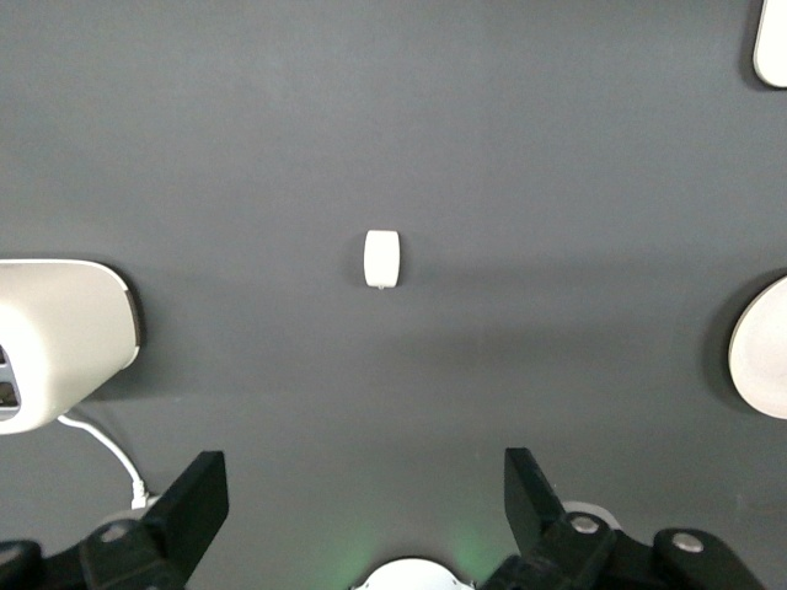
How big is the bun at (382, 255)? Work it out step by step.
Physical size ≈ 6.5 cm
Endpoints: (382, 230), (382, 289)
Size in pixels = 289 - 230 = 59 px
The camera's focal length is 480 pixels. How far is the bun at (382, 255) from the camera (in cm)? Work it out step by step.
Distance = focal length · physical size / size in pixels = 480 · 6.5 / 59 = 52.9 cm
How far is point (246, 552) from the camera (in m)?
0.672
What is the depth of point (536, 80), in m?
0.485
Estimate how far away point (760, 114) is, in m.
0.495
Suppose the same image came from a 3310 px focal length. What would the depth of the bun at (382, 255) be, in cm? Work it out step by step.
Distance = focal length · physical size / size in pixels = 3310 · 6.5 / 59 = 364.7 cm
